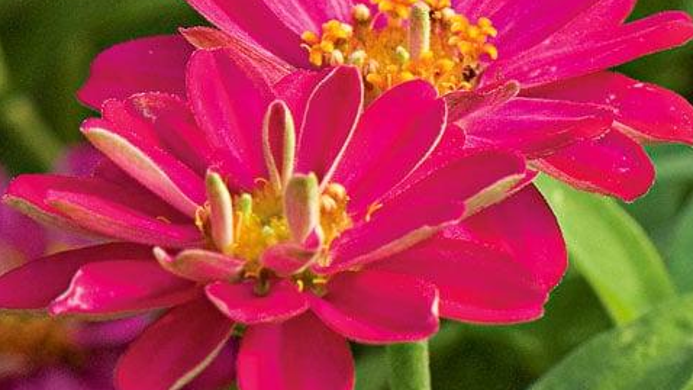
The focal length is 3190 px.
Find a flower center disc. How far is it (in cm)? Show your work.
Pixel: (406, 42)
Edge pixels: (302, 38), (498, 48)
Apparent span = sqrt((498 - 302)^2 + (48 - 38)^2) = 196 px
Actual span ≈ 1.9 cm
Depth = focal length * actual span / apparent span = 3190 * 1.9 / 196 = 30.9 cm
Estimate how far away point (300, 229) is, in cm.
28.2
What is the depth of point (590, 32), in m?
0.311
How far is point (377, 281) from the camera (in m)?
0.281
